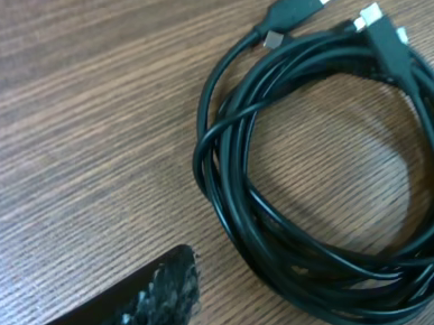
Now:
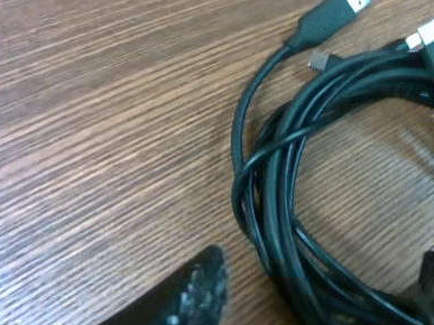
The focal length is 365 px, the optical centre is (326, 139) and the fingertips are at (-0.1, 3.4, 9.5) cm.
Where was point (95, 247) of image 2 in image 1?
[96, 194]
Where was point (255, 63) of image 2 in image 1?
[238, 36]
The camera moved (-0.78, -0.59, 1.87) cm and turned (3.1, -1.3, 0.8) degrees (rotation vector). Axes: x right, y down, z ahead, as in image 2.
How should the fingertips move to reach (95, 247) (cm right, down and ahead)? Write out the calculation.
Match in image 1: (96, 194)
Lens distortion: small
With the camera's turn undone = (96, 194) rotated by (-3.1, 1.3, -0.8) degrees = (106, 217)
Parallax in y = 217 − 247 = -30 px
Pixels from centre = 217 − 139 = 78 px
Depth = (focal length × move down − pixels from centre × move ahead) ÷ parallax = (365 × (-0.59) − 78 × 1.87) ÷ (-30) = (-215.35 − 145.86) ÷ (-30) = -361.21 ÷ (-30) = 12.0 cm
Right of the camera = (x − centre x) × depth ÷ focal length = (95 − 326) × 12.0 ÷ 365 = -7.6 cm
Down from the camera = (y − centre y) × depth ÷ focal length = (247 − 139) × 12.0 ÷ 365 = 3.6 cm
From the fingertips = (right, down, depth) − fingertips = (-7.6, 3.6, 12.0) − (-0.1, 3.4, 9.5) = (-7.5, 0.2, 2.5) cm
Is that point where the fingertips would close? no
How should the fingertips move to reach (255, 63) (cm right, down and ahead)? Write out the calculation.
Match in image 1: (238, 36)
Lens distortion: small
With the camera's turn undone = (238, 36) rotated by (-3.1, 1.3, -0.8) degrees = (247, 59)
Parallax in x = 247 − 255 = -8 px, too small to triangulate
Depth by eye ≈ 15.4 cm
Right of the camera = (x − centre x) × depth ÷ focal length = (255 − 326) × 15.4 ÷ 365 = -3.0 cm
Down from the camera = (y − centre y) × depth ÷ focal length = (63 − 139) × 15.4 ÷ 365 = -3.2 cm
From the fingertips = (right, down, depth) − fingertips = (-3.0, -3.2, 15.4) − (-0.1, 3.4, 9.5) = (-2.9, -6.6, 5.9) cm
Is that point where the fingertips would close? no
